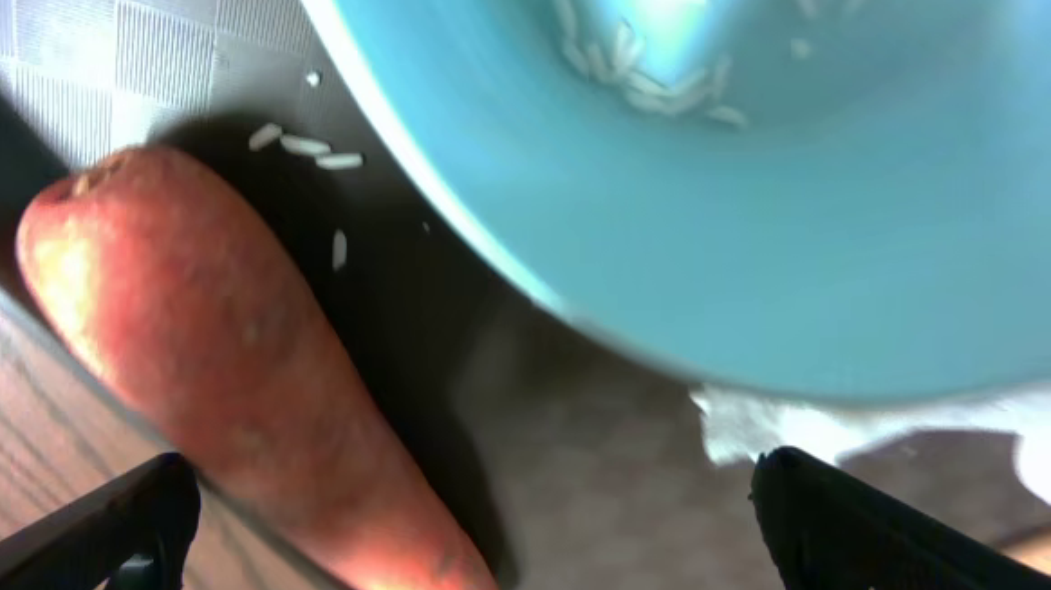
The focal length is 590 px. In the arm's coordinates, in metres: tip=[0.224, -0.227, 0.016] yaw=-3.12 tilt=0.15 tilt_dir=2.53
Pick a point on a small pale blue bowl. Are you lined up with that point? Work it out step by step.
Small pale blue bowl: pixel (800, 257)
Going straight down, the gripper lands at: (458, 385)
Offset right in the image ≈ 0.039 m
Offset up in the image ≈ 0.043 m
Image right, in the arm's axes = (cos(yaw), sin(yaw)) = (cos(-3.12), sin(-3.12)) = (-1.000, -0.022)
Image up, in the arm's axes = (-sin(yaw), cos(yaw)) = (0.022, -1.000)
Move = offset right × image right + offset up × image up = 0.039 × (-1.000, -0.022) + 0.043 × (0.022, -1.000) = (-0.038, -0.044) m
Goal = tip + move = (0.224, -0.227) + (-0.038, -0.044) = (0.186, -0.271) m
Distance to move = √((-0.038)² + (-0.044)²) = 0.058 m
Lined up (within 0.02 m)? 0.058 ≥ 0.02, so no
